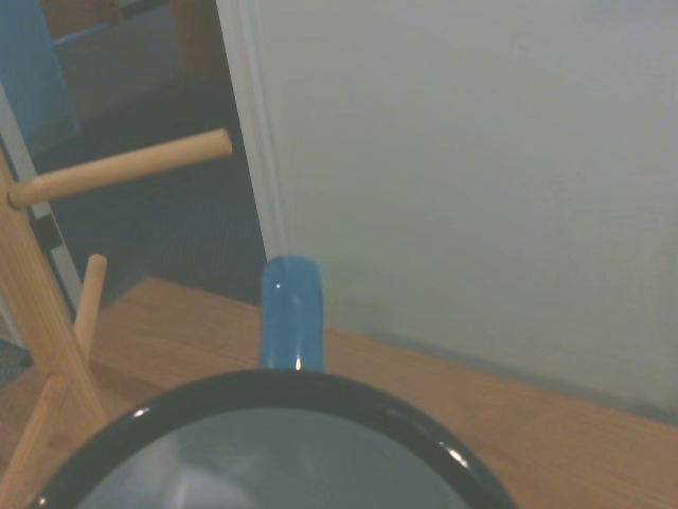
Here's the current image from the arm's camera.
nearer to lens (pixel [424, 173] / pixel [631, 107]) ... Pixel [631, 107]
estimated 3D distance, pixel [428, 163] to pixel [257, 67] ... 0.266 m
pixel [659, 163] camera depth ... 0.656 m
